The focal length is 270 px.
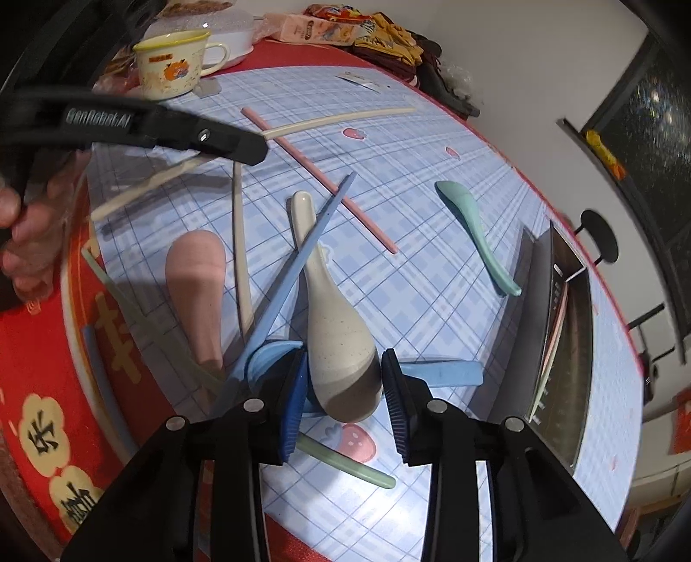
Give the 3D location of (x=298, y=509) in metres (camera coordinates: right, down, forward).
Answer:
(-0.023, 0.111, 0.097)

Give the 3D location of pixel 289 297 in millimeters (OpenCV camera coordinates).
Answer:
(-31, 6, 152)

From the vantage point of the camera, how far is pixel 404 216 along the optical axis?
0.217m

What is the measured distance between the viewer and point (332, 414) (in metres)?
0.111

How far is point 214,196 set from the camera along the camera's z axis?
0.169 m

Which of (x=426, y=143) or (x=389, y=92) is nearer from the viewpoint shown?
(x=426, y=143)

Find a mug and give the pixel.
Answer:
(173,69)

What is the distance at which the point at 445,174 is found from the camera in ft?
0.931

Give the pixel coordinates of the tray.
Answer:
(579, 346)

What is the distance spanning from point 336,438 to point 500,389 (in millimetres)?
129

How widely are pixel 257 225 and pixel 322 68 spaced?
16.84 inches

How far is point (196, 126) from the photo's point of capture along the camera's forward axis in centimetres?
8.8

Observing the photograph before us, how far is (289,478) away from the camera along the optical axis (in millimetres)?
105

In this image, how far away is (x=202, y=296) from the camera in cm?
11.9

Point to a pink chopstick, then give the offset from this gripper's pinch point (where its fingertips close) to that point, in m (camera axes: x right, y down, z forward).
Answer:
(320, 177), offset (-0.020, -0.127, 0.076)

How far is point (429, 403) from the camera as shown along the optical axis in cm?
7.7

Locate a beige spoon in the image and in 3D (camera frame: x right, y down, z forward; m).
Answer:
[333, 311], at (-0.005, 0.011, 0.123)

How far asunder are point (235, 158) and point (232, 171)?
7.7 centimetres

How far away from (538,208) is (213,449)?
0.523m

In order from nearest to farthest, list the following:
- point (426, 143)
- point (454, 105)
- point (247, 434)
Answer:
point (247, 434), point (426, 143), point (454, 105)

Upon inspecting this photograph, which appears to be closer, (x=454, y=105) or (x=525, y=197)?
(x=525, y=197)
